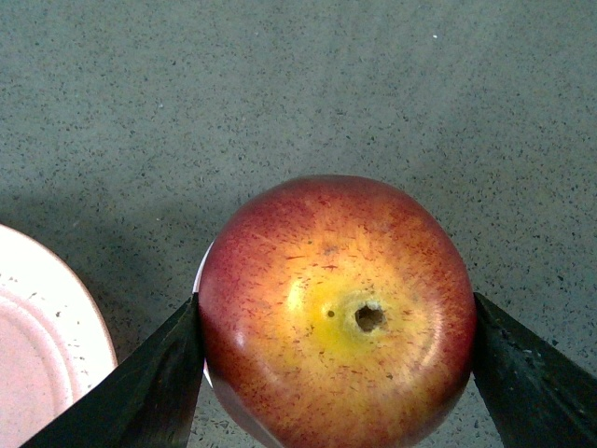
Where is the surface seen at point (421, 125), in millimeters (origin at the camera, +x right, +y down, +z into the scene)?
(94, -79, 283)

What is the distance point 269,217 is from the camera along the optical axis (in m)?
0.086

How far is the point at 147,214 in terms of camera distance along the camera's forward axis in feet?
0.747

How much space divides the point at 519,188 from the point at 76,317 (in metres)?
0.290

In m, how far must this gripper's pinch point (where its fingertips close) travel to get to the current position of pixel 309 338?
0.025

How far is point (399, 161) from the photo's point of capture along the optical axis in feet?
0.870

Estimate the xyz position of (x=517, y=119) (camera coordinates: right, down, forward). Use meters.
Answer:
(0.176, -0.089, 0.296)

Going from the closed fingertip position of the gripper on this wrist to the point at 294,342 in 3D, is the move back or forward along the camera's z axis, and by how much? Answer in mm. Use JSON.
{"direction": "back", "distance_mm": 24}

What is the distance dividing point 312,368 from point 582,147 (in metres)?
0.319

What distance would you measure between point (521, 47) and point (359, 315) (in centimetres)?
37.3

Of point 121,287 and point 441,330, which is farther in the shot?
point 121,287

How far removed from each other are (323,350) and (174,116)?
23.5cm

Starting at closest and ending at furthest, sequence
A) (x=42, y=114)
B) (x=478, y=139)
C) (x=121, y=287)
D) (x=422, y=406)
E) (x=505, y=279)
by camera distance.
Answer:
(x=422, y=406)
(x=121, y=287)
(x=505, y=279)
(x=42, y=114)
(x=478, y=139)

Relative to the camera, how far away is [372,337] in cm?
7.9

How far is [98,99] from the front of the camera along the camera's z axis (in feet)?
0.870

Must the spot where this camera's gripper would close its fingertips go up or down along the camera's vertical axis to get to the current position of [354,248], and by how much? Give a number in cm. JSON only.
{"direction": "up", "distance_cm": 1.7}

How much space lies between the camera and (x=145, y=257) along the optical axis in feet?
0.706

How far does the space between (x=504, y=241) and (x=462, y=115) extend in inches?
4.31

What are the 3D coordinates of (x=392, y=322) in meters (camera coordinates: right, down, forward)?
(0.020, 0.020, 0.080)

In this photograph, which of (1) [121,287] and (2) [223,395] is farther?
(1) [121,287]

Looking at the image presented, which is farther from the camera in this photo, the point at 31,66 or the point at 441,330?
the point at 31,66

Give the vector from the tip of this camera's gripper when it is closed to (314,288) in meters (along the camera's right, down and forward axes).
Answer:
(-0.005, -0.009, -0.022)

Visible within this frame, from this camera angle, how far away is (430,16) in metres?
0.348

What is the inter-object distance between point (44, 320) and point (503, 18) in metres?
0.448

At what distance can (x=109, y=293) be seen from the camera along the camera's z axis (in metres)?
0.204

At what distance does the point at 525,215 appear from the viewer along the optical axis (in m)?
0.255

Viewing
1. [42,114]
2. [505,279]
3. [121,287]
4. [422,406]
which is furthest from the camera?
[42,114]
